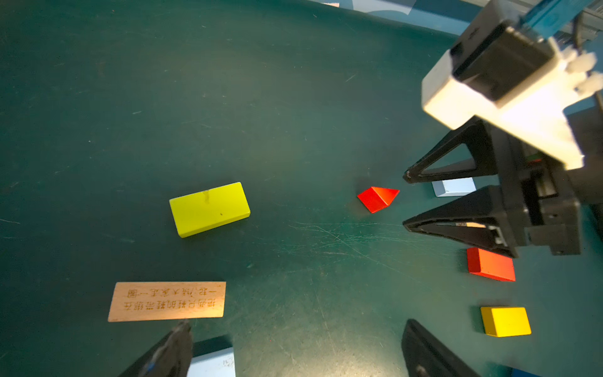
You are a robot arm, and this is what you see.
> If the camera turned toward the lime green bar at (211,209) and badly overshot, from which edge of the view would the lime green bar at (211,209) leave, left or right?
right
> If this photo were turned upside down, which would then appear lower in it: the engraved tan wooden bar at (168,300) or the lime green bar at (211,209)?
the lime green bar
